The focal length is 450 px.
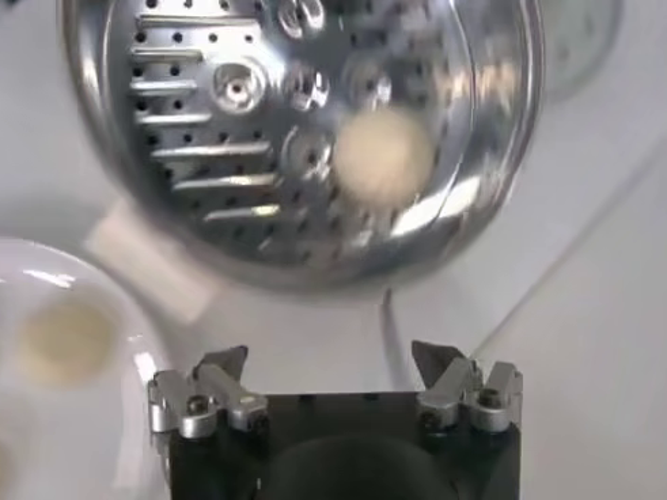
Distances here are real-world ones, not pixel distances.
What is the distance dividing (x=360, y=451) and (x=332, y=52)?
298 millimetres

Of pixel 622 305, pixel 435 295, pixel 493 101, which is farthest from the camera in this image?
pixel 622 305

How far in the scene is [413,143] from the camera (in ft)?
1.069

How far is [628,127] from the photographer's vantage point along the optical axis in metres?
0.617

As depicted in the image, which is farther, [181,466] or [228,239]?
[228,239]

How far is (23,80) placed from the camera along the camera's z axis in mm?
412

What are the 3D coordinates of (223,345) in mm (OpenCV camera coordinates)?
(-117, 102, 470)

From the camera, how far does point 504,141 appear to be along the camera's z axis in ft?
1.025

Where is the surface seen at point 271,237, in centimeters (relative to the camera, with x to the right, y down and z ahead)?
(-4.7, -0.9, 33.3)

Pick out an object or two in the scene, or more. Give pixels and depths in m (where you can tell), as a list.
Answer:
- white plate [140, 374]
- steamer [500, 163]: 0.307 m

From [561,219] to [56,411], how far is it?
0.622m

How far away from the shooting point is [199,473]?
129 mm

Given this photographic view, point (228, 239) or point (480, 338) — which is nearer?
point (228, 239)

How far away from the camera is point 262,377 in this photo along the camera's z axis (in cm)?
48.2

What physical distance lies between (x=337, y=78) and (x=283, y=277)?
167mm

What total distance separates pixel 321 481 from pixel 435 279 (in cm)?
43.7

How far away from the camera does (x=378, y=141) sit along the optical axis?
1.069ft

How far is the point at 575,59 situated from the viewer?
581 mm
